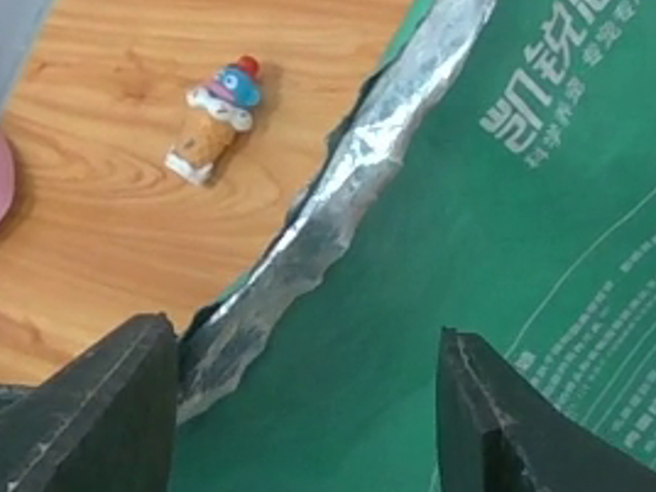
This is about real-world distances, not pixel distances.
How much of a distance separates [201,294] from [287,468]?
1.389ft

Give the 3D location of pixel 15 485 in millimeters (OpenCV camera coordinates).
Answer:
(-26, 20, 88)

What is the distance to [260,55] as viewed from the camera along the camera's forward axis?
64.5 cm

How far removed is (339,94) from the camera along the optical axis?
609mm

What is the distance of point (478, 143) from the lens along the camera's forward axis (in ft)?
0.560

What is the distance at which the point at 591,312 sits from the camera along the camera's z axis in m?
0.210

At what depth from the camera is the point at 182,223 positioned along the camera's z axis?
2.045 feet

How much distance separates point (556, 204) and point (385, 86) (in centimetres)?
5.4

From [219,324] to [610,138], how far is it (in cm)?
8.3

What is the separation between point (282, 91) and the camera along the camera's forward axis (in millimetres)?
628

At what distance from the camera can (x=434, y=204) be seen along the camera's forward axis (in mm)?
171

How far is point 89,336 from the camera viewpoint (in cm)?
62.2

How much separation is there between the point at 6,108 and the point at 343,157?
0.623m

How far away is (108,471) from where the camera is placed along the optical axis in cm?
10.6

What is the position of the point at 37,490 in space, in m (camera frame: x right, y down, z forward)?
(-0.024, 0.020, 0.087)

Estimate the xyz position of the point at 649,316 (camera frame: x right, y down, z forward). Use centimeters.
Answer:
(6.8, 1.5, 22.1)
